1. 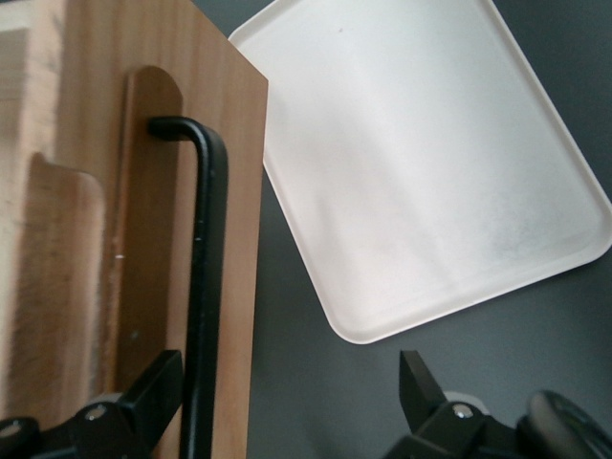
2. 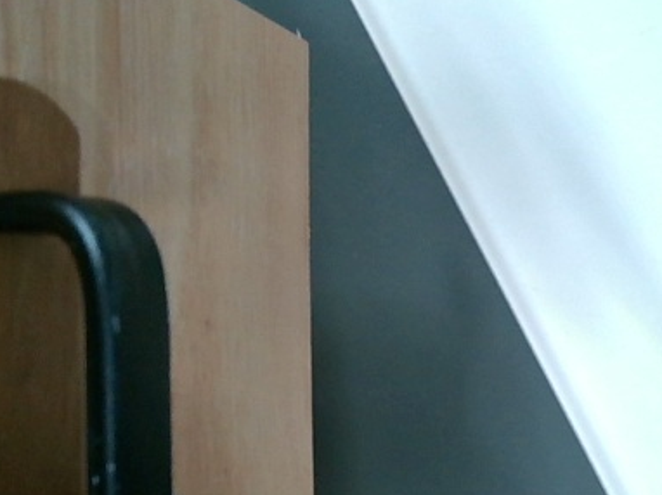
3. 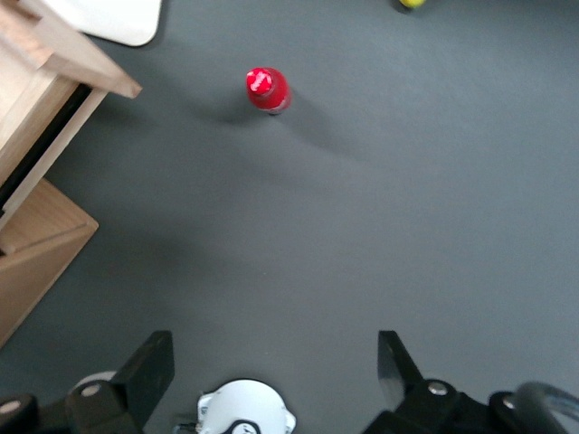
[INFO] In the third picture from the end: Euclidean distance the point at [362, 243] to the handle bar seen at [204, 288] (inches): 10.1
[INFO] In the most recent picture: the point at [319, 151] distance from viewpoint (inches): 22.2
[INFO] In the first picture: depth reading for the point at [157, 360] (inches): 5.1
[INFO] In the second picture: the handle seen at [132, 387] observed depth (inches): 4.5
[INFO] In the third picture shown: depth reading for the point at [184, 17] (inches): 20.4
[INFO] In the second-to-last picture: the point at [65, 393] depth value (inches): 5.7
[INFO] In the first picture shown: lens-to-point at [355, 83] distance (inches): 15.1
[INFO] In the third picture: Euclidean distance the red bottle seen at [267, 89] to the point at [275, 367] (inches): 20.2
